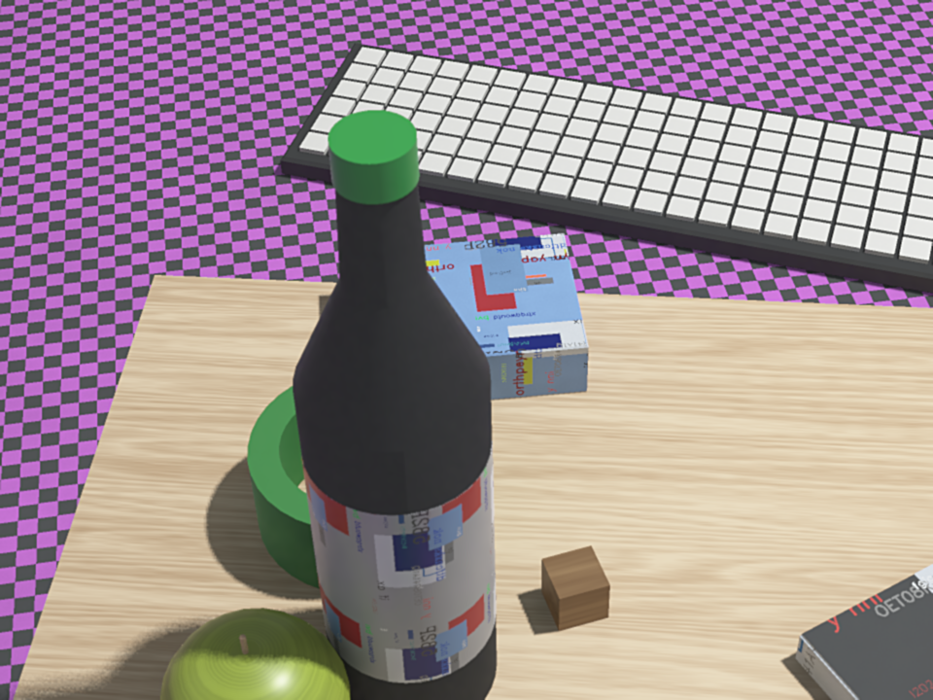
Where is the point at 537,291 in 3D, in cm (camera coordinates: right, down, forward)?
(3.8, -3.2, 90.5)

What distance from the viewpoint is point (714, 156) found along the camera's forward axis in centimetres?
101.2

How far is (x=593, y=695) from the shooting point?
0.761m

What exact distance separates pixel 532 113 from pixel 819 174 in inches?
7.11

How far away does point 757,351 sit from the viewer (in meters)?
0.916

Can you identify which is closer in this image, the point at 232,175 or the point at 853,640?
the point at 853,640

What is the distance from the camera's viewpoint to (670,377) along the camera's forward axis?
0.903 metres

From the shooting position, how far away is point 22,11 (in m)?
1.176

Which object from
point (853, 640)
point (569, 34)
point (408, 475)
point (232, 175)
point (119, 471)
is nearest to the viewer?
point (408, 475)

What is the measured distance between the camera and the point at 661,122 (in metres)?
1.038

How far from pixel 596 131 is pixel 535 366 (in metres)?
0.217

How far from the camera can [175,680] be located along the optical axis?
69.7cm

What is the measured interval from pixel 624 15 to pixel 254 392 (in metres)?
0.418

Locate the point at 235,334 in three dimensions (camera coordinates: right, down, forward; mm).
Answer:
(-128, -8, 936)

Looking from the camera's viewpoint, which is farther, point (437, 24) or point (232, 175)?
point (437, 24)

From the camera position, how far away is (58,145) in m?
1.065

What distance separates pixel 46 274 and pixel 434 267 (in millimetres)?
233
